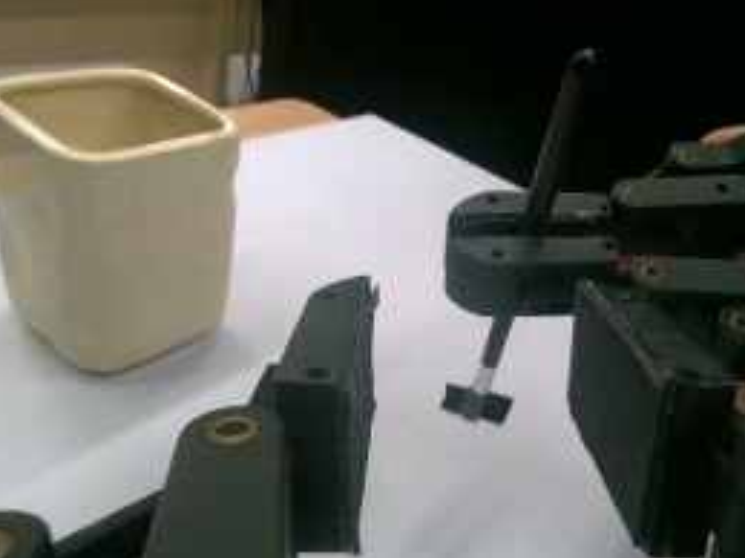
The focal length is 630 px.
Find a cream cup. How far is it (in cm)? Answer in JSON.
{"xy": [110, 205], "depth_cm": 22.7}
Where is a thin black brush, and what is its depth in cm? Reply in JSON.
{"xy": [559, 139], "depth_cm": 15.1}
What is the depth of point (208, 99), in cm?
183.2
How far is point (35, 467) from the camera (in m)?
0.237
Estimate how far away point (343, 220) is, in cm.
44.8
